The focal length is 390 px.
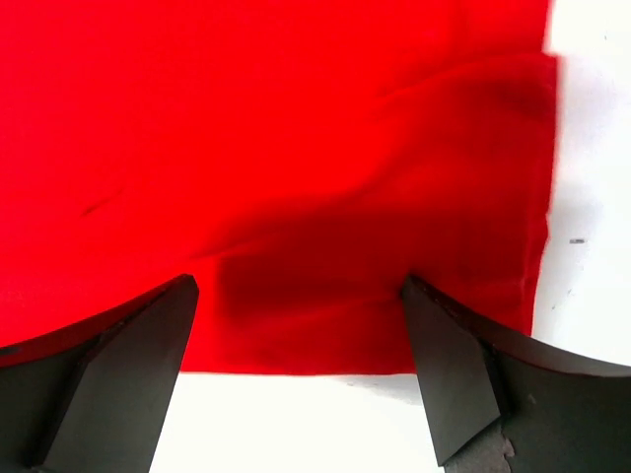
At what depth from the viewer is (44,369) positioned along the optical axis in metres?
0.066

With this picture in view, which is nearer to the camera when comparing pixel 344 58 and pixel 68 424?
pixel 68 424

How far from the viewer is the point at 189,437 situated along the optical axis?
0.737 ft

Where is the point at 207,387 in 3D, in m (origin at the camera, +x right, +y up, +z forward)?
(-0.057, -0.077, 0.202)

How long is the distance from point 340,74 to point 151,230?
3.58 inches

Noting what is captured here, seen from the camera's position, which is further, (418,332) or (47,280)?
(47,280)

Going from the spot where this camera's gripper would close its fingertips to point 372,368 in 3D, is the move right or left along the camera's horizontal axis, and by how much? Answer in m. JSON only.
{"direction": "right", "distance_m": 0.030}

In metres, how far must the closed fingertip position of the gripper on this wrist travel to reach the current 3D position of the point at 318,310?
0.012

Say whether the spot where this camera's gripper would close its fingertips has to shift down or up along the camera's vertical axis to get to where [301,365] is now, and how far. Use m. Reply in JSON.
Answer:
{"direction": "down", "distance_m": 0.036}

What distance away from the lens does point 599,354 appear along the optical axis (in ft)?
0.466

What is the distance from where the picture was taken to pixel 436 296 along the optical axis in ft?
0.390

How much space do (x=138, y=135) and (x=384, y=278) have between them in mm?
102

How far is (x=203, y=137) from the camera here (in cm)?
13.3

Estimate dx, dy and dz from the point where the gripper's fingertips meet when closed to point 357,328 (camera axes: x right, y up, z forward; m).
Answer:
(0.023, -0.018, 0.003)

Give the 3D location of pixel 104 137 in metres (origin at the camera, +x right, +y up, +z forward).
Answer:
(-0.077, 0.038, 0.139)

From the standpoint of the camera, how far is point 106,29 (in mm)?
124

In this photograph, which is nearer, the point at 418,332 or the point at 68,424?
the point at 68,424

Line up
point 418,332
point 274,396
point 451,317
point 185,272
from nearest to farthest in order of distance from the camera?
1. point 451,317
2. point 418,332
3. point 185,272
4. point 274,396

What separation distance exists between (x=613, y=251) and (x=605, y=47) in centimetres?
6.3

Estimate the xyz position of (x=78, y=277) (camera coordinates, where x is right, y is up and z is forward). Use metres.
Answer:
(-0.100, -0.015, 0.161)

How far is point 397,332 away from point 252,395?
8.9 centimetres

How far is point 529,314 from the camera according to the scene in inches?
5.48

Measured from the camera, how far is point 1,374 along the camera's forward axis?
58 millimetres

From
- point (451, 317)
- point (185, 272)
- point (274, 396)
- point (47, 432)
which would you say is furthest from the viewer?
point (274, 396)

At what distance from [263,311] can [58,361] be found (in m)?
0.089

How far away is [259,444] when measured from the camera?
0.212m

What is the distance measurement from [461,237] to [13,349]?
0.409ft
